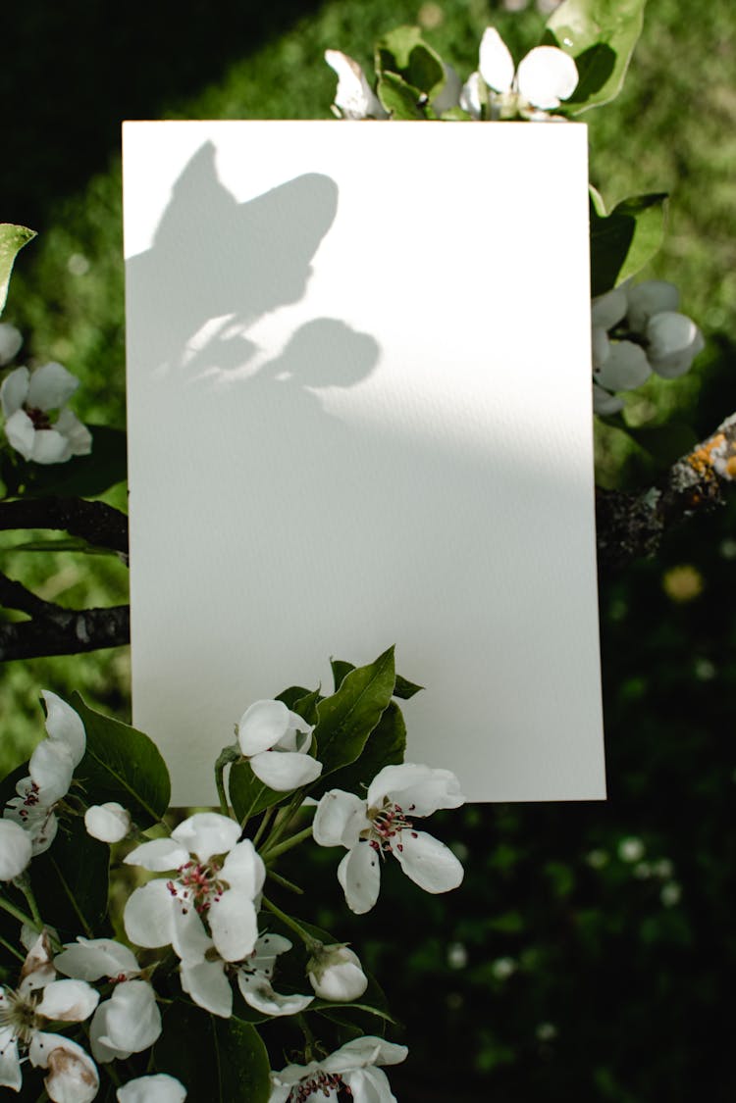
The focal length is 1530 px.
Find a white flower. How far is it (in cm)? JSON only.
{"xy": [390, 830], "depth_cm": 35.9}
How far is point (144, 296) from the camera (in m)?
0.403
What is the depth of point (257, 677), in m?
0.404
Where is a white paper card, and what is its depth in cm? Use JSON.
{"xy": [366, 435], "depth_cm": 40.7}
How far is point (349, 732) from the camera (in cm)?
36.6
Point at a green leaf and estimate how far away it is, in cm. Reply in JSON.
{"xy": [353, 713], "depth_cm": 36.6}
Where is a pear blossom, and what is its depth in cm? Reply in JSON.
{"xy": [197, 890], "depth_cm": 33.6}
